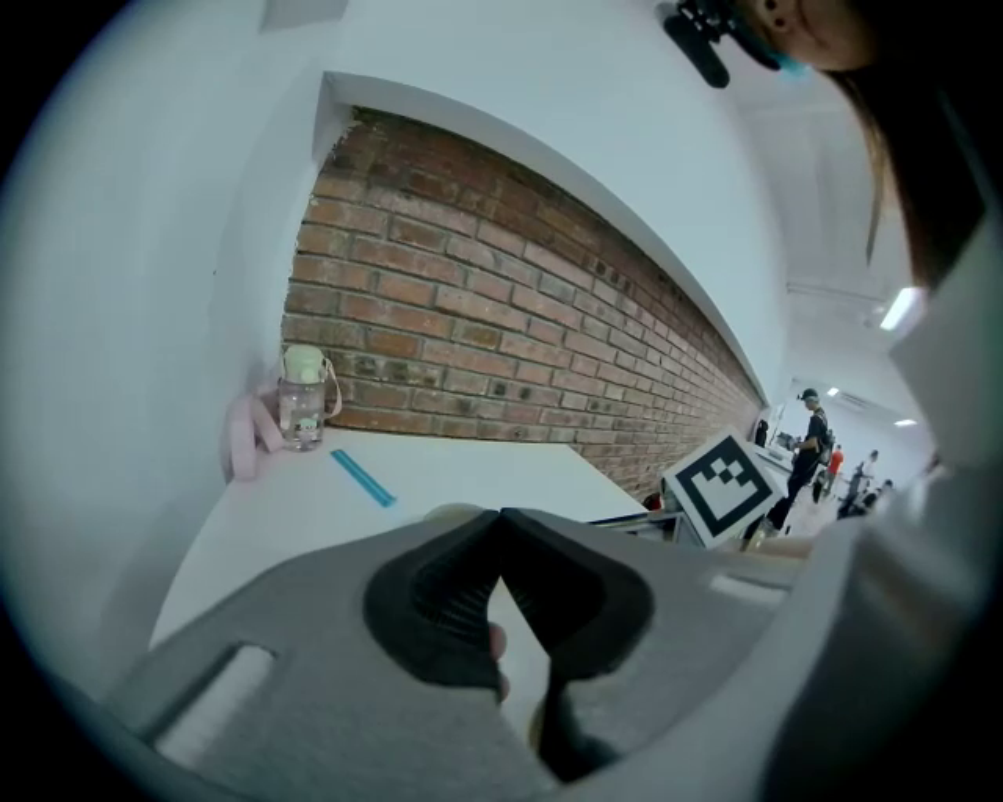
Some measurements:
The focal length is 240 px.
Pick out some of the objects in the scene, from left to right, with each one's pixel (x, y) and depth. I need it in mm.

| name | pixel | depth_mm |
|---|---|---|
| clear water bottle | [301, 386] | 327 |
| blue ruler | [343, 459] | 383 |

